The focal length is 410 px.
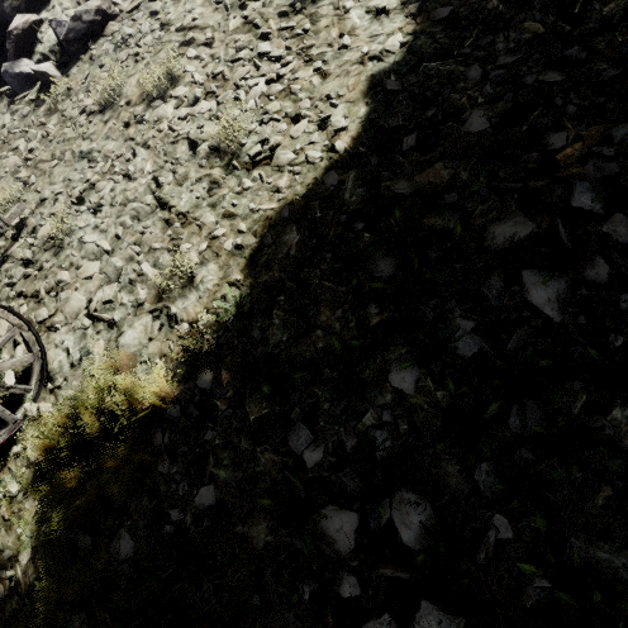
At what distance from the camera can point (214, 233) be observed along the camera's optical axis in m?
3.02

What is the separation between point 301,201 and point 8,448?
9.93 feet

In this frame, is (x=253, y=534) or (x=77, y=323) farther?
(x=77, y=323)

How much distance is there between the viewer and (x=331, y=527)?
6.79ft

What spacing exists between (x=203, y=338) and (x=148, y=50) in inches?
143

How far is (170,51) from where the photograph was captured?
12.5ft

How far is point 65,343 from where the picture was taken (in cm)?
322

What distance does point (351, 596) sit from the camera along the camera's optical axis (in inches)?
77.6

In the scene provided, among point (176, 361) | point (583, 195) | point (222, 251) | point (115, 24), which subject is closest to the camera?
point (583, 195)

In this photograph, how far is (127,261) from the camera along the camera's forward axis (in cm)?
329

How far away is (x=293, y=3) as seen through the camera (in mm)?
3697

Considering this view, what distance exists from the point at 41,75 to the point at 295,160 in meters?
4.01

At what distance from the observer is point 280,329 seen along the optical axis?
2581 millimetres

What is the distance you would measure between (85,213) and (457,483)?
3.79 meters

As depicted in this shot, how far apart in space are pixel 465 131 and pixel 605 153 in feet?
2.45

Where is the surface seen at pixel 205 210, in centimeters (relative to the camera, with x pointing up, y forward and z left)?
(83, 317, 88)

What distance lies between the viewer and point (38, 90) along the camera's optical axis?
493 cm

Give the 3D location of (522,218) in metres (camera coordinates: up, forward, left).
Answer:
(0.52, 2.29, -1.11)

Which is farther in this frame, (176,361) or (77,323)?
(77,323)

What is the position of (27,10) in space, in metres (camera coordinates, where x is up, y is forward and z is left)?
(4.09, 5.08, 3.88)

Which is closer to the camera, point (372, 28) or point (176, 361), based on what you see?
point (176, 361)

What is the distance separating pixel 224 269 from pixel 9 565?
259 cm

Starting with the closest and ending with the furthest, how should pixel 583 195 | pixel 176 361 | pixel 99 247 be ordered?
pixel 583 195
pixel 176 361
pixel 99 247
